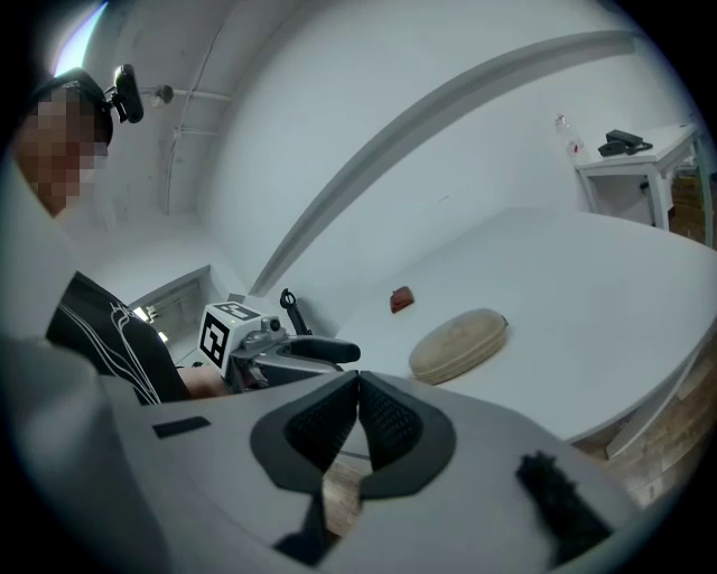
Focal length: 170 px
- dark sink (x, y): Not found.
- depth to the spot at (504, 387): 6 in.
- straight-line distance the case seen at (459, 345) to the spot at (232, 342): 11 in.
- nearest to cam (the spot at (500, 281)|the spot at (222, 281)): The spot at (500, 281).
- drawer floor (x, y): No drawer floor visible.
